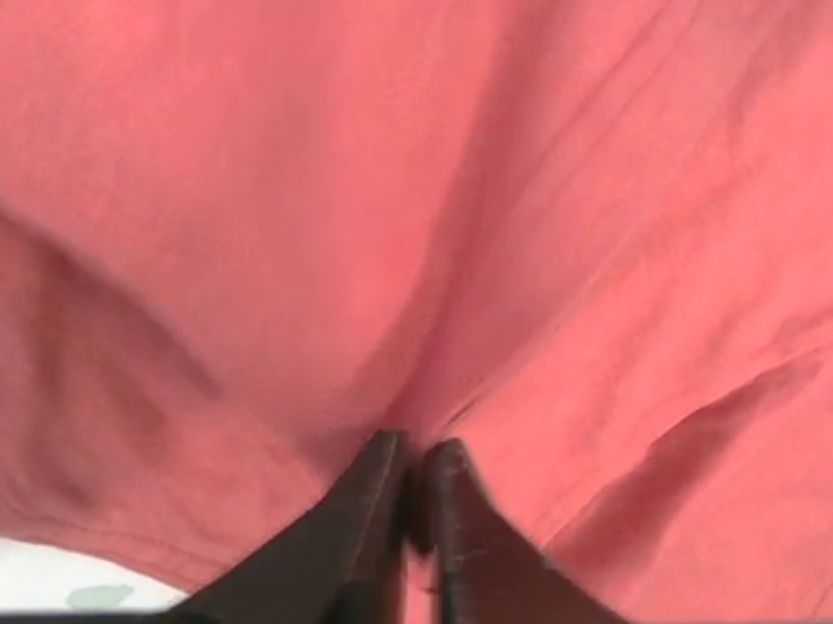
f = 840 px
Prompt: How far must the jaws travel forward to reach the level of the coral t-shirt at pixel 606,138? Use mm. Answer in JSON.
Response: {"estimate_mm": 86}

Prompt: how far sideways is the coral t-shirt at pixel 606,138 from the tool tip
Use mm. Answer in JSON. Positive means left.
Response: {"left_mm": -43}

